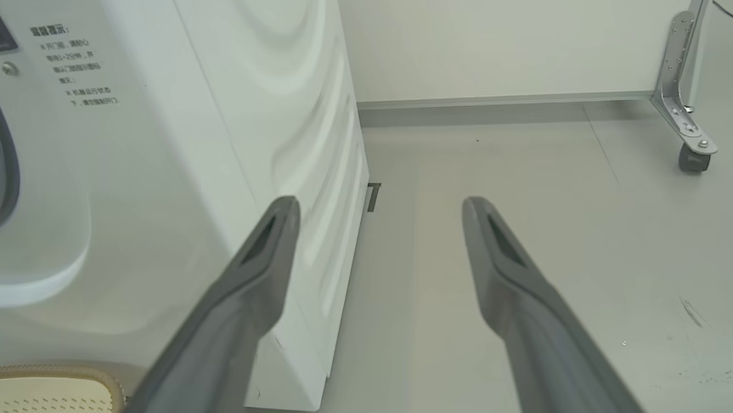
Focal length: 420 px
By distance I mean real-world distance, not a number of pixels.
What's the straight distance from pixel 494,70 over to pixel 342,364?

650 millimeters

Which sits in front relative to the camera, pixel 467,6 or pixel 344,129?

pixel 344,129

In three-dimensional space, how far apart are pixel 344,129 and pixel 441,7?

334 millimeters

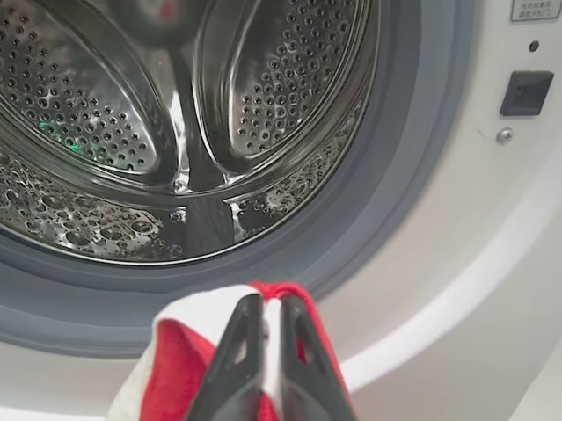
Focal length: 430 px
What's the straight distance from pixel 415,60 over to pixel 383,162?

54 millimeters

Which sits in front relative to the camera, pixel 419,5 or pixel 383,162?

pixel 419,5

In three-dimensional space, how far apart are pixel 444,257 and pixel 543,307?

96 millimeters

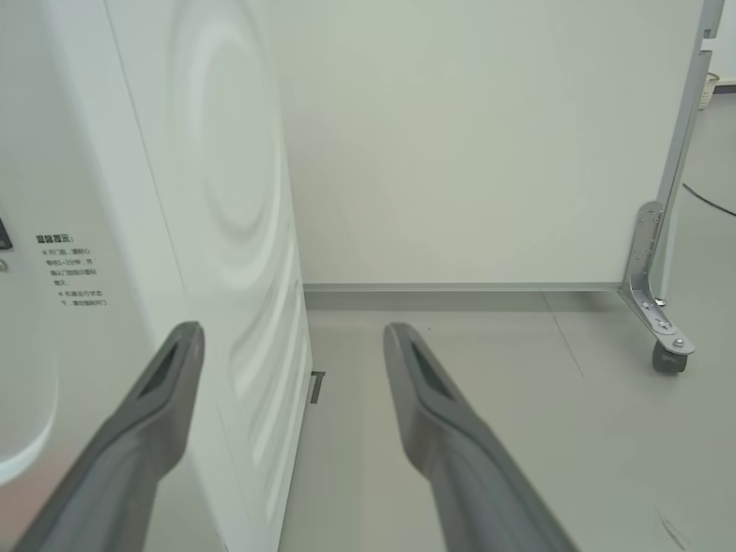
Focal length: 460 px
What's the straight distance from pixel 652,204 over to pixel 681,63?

222 millimeters

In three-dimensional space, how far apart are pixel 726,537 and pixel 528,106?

665 millimeters

